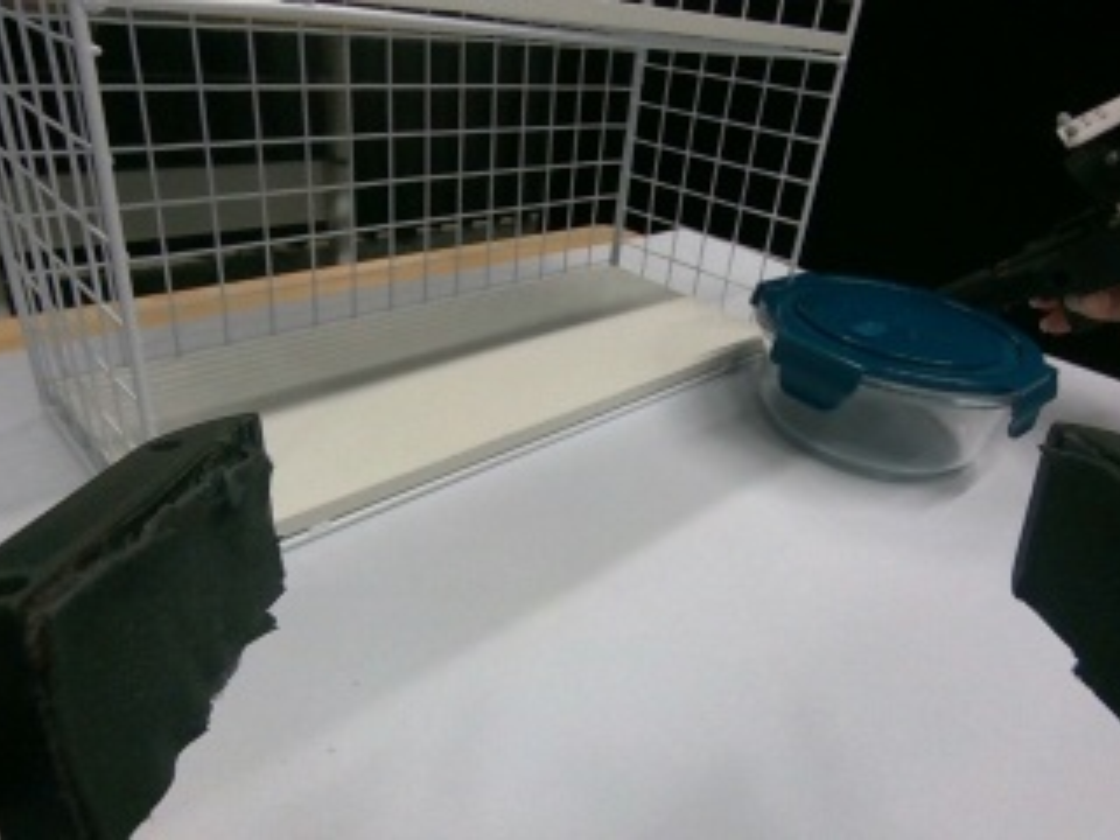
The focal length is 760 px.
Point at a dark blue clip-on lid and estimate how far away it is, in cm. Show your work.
Pixel: (890, 358)
Edge pixels: (766, 332), (1054, 372)
Size in the image = √((1054 - 766)² + (372 - 332)²) = 291 px
Actual size ≈ 14.6 cm
Depth = focal length × actual size / size in the image = 760 × 14.6 / 291 = 38.1 cm
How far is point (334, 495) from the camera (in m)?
0.306
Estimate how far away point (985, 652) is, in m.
0.289
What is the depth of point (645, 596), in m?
0.296
